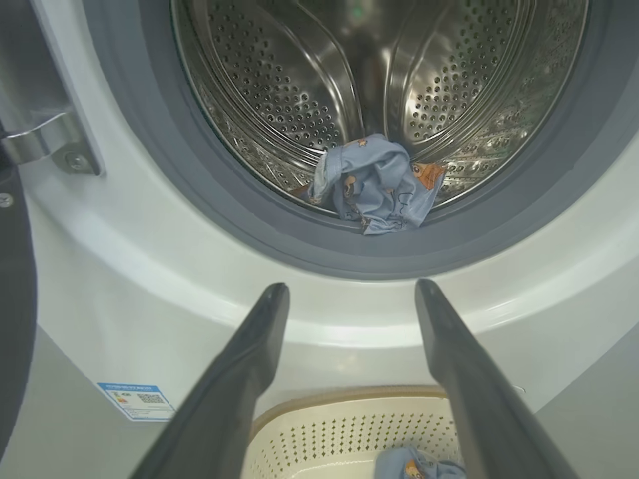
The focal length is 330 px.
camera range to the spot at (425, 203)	29.1 cm
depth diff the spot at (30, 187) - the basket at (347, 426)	-17.4 cm
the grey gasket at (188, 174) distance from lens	21.3 cm
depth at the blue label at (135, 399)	37.9 cm
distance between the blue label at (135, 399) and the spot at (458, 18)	58.3 cm
